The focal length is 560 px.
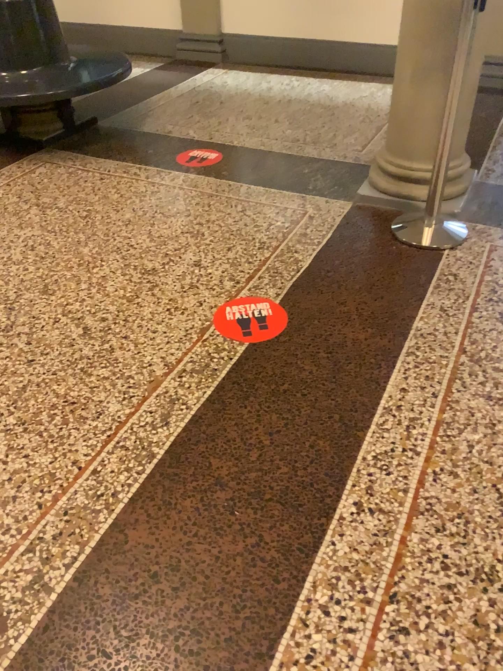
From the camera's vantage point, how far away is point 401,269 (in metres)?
2.46

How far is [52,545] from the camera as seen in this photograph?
57.2 inches

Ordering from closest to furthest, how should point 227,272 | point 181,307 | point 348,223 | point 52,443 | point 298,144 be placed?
point 52,443
point 181,307
point 227,272
point 348,223
point 298,144

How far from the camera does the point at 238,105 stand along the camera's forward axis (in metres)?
4.46

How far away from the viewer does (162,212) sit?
2.96 meters

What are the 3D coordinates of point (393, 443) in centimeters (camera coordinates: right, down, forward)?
(44, 35, 170)

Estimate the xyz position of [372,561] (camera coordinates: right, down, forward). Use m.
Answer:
(0.31, 0.58, 1.40)

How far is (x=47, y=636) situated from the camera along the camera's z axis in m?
1.27

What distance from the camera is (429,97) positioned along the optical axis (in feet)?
8.46

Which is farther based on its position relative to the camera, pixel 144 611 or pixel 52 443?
pixel 52 443

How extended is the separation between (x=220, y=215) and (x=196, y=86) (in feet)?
8.38

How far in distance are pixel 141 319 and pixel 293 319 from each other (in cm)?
61

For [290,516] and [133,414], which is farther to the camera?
[133,414]

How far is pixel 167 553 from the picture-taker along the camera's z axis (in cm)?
143

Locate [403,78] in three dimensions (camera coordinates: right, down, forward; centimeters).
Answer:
(73, -119, 266)

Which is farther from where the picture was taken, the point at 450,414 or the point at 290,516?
the point at 450,414

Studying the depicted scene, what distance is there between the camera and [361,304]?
2.27 meters

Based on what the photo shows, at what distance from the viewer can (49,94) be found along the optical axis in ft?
10.9

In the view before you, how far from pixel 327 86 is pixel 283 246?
2879 mm

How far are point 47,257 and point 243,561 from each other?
1803 mm

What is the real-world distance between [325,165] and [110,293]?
1.72 metres

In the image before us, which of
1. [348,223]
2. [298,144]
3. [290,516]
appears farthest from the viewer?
[298,144]

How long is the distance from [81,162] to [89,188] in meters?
0.43
